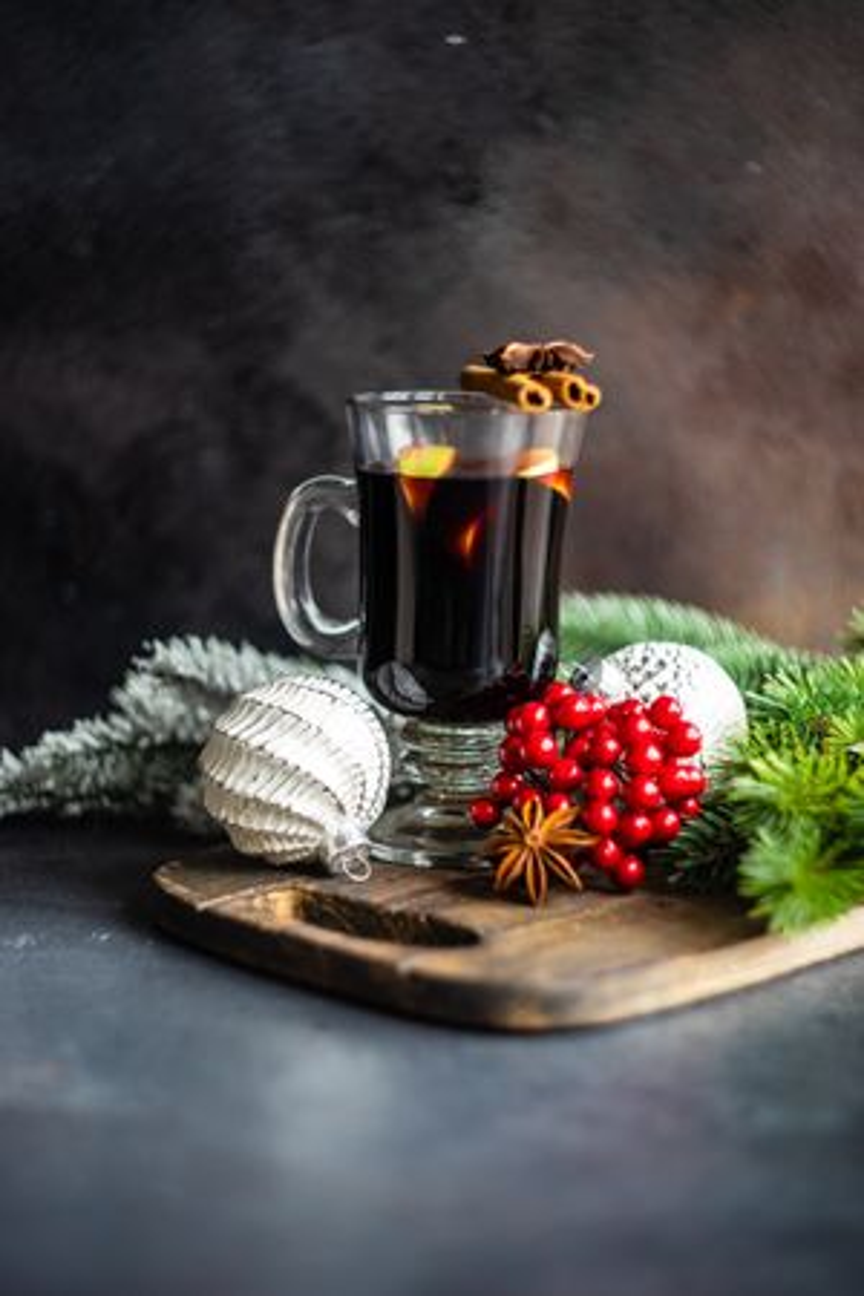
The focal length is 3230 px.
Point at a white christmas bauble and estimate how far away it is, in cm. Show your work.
Location: (298, 773)
Edges: (269, 684), (329, 865)
Span in pixels = sqrt((329 - 269)^2 + (865 - 684)^2) = 191 px
Actual span: about 6.0 cm
Distance from the camera = focal length * actual span / span in pixels = 3230 * 6.0 / 191 = 101.5 cm
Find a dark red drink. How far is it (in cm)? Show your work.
Location: (459, 586)
Edges: (442, 718), (479, 465)
Span in pixels = sqrt((479 - 442)^2 + (718 - 465)^2) = 256 px
Actual span: about 8.2 cm
Distance from the camera = focal length * actual span / span in pixels = 3230 * 8.2 / 256 = 103.5 cm
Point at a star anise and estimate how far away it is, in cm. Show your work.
Location: (537, 848)
Edges: (496, 871), (574, 828)
Span in pixels = sqrt((574 - 496)^2 + (871 - 828)^2) = 89 px
Actual span: about 2.7 cm
Distance from the camera = focal length * actual span / span in pixels = 3230 * 2.7 / 89 = 98.0 cm
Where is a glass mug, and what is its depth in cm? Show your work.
Location: (442, 588)
Edges: (424, 859), (453, 393)
Span in pixels = sqrt((453 - 424)^2 + (859 - 393)^2) = 467 px
Actual span: about 14.9 cm
Distance from the camera = focal length * actual span / span in pixels = 3230 * 14.9 / 467 = 103.1 cm
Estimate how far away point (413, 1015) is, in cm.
92.0
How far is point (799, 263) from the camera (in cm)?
126.8
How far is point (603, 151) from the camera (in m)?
1.259
